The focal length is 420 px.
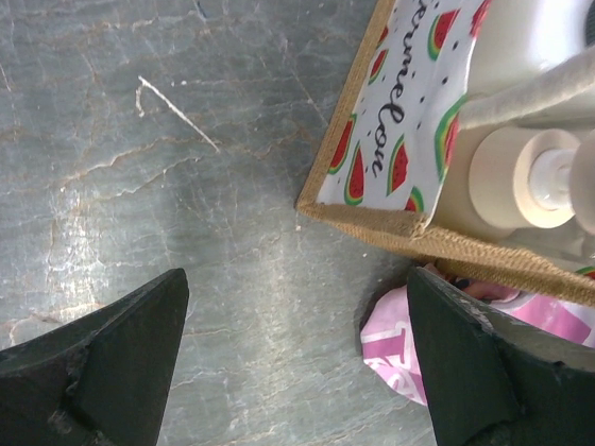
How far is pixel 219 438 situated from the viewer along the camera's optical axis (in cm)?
31.3

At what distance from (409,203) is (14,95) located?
24.0cm

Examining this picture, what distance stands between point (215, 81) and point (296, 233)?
0.122 metres

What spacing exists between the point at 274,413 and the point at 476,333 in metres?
0.273

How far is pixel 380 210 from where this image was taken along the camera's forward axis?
0.211m

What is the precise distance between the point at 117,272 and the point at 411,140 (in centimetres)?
20.6

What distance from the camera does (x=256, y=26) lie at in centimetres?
28.7

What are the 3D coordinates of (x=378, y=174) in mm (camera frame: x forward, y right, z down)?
(231, 45, -27)

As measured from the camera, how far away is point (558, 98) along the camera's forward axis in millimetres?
119

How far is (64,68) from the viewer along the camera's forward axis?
0.256 metres

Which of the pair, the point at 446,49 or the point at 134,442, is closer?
the point at 134,442

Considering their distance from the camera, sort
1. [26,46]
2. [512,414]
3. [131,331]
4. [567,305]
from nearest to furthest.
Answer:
[512,414], [131,331], [26,46], [567,305]

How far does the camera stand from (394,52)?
0.832ft

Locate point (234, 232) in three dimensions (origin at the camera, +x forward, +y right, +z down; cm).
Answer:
(29.8, -4.5, 0.6)

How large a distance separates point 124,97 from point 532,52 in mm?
231

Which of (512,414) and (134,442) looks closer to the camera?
(512,414)

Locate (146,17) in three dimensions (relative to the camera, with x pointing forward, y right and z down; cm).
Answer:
(26.6, -9.7, -13.2)

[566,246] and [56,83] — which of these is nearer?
[566,246]

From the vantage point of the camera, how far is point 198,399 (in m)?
0.304

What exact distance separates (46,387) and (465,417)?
0.086 metres

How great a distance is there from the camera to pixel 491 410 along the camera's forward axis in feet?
0.269

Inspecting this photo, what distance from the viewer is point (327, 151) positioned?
306mm

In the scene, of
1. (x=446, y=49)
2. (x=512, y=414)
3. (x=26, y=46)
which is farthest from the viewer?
(x=26, y=46)
